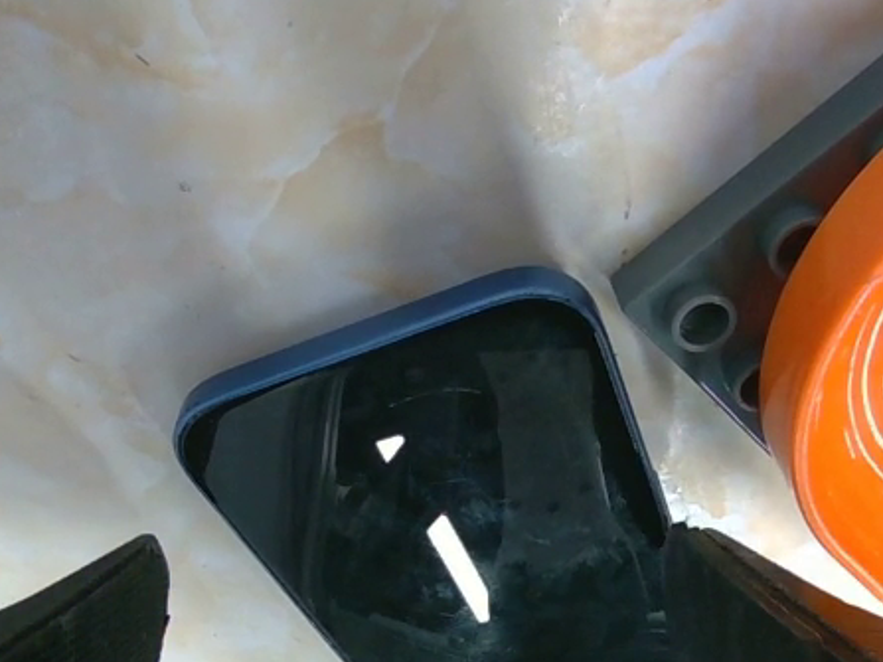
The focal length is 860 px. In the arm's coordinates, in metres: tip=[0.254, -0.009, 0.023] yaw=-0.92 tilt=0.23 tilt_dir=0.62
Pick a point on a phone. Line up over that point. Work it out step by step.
Phone: at (415, 459)
Spot straight below the gripper: (426, 522)
Offset right in the image ≈ -0.002 m
Offset up in the image ≈ 0.015 m
Image right, in the arm's axes = (cos(yaw), sin(yaw)) = (cos(-0.92), sin(-0.92)) = (0.606, -0.796)
Image up, in the arm's axes = (-sin(yaw), cos(yaw)) = (0.796, 0.606)
Move = offset right × image right + offset up × image up = -0.002 × (0.606, -0.796) + 0.015 × (0.796, 0.606) = (0.011, 0.011) m
Target = tip + move = (0.254, -0.009) + (0.011, 0.011) = (0.265, 0.002) m
Length of the move = √(0.011² + 0.011²) = 0.016 m
Lined up already (within 0.02 m)? 0.016 < 0.02, so yes
